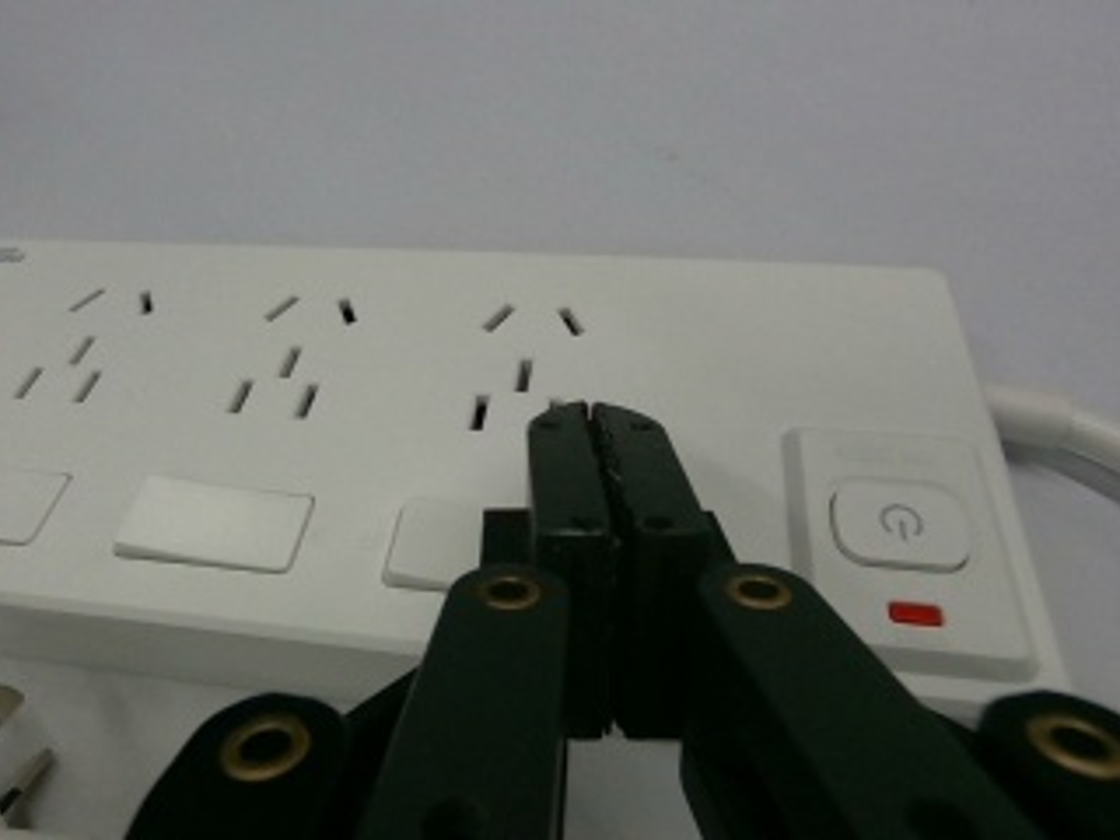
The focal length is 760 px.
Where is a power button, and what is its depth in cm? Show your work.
Pixel: (897, 516)
Edges: (834, 525), (967, 525)
Size in the image = 967 - 834 = 133 px
Real size ≈ 1.8 cm
Depth = focal length · real size / size in the image = 760 · 1.8 / 133 = 10.3 cm
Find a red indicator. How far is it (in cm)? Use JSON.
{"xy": [908, 614], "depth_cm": 9.8}
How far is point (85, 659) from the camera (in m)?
0.12
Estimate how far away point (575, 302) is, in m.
0.14
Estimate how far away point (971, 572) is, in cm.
10.2
